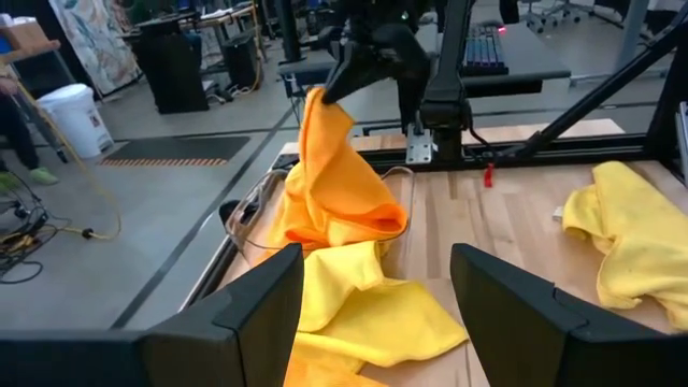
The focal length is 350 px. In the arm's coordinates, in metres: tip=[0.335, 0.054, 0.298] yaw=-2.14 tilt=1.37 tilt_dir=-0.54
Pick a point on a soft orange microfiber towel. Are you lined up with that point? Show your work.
Soft orange microfiber towel: pixel (334, 184)
Spot straight below the gripper: below the picture
Error right in the picture ≈ -0.050 m
Error up in the picture ≈ 0.314 m
Picture right, in the arm's axes = (cos(yaw), sin(yaw)) = (cos(-2.14), sin(-2.14)) = (-0.539, -0.842)
Picture up, in the arm's axes = (-sin(yaw), cos(yaw)) = (0.842, -0.539)
Move = error right * picture right + error up * picture up = -0.050 * (-0.539, -0.842) + 0.314 * (0.842, -0.539) = (0.291, -0.127) m
Target = tip + move = (0.335, 0.054) + (0.291, -0.127) = (0.626, -0.073) m
Distance to move = sqrt(0.291^2 + (-0.127)^2) = 0.318 m
Lined up (within 0.02 m)? 0.318 >= 0.02, so no
